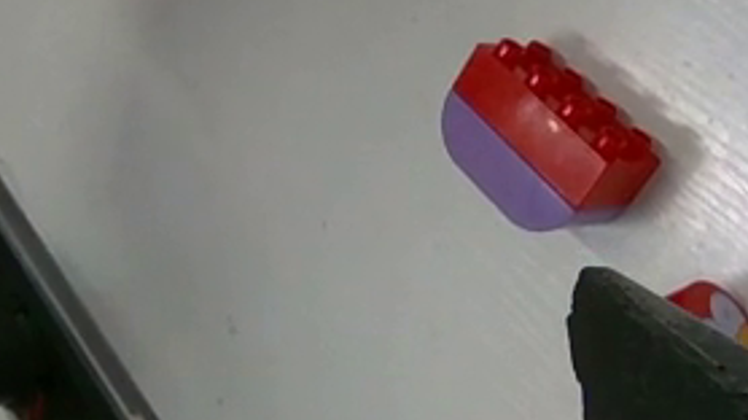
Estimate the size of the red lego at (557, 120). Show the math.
Real size: about 6.9 cm
Opposite edges: (482, 45), (635, 197)
Size in pixels = sqrt((635 - 482)^2 + (197 - 45)^2) = 216 px
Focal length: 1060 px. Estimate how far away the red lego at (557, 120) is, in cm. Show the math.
Depth = focal length * real size / size in pixels = 1060 * 6.9 / 216 = 33.9 cm
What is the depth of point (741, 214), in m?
0.316
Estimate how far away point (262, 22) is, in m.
0.479
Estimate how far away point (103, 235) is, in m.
0.588
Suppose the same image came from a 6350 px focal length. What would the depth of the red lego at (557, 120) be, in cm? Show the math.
Depth = focal length * real size / size in pixels = 6350 * 6.9 / 216 = 202.8 cm
